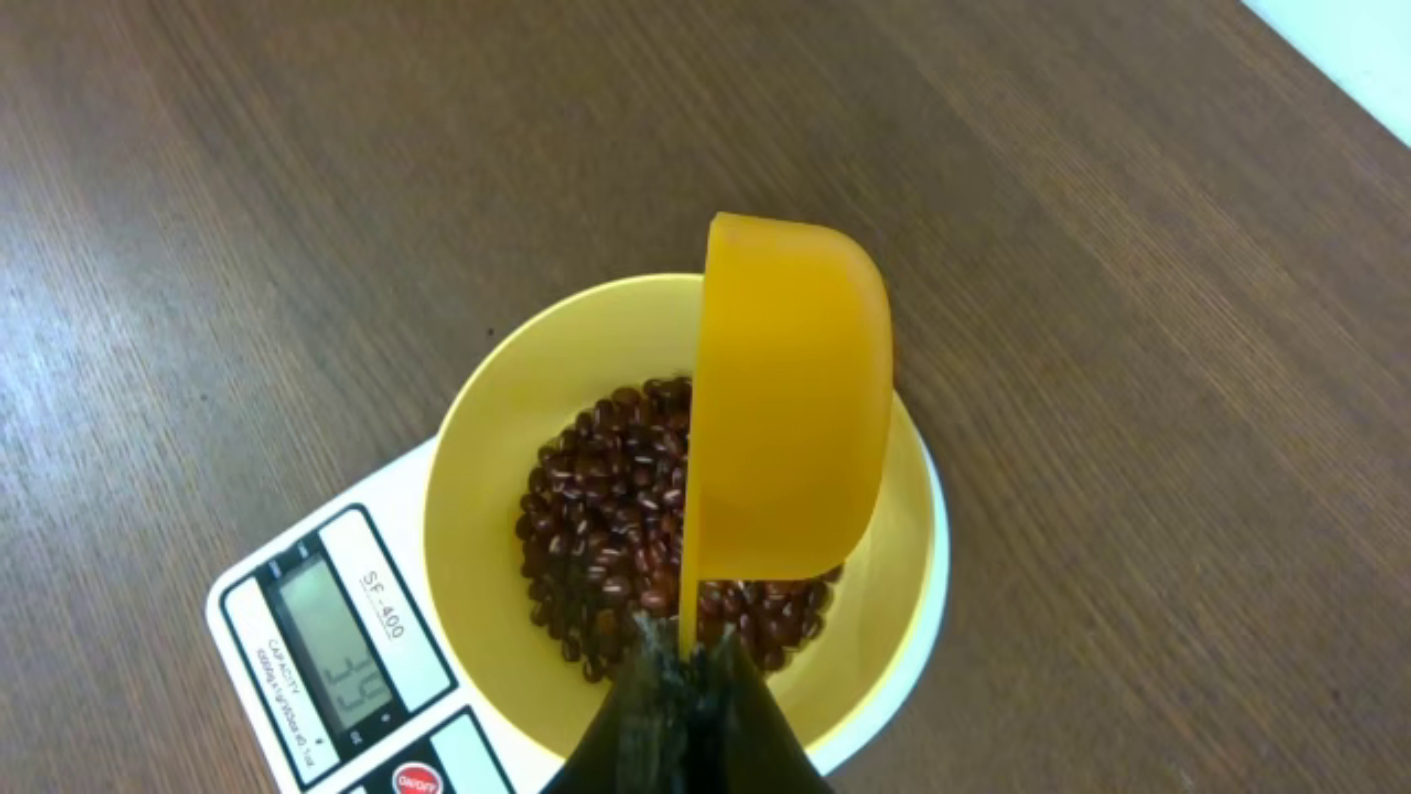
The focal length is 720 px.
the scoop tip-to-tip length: 0.058m
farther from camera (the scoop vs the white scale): the white scale
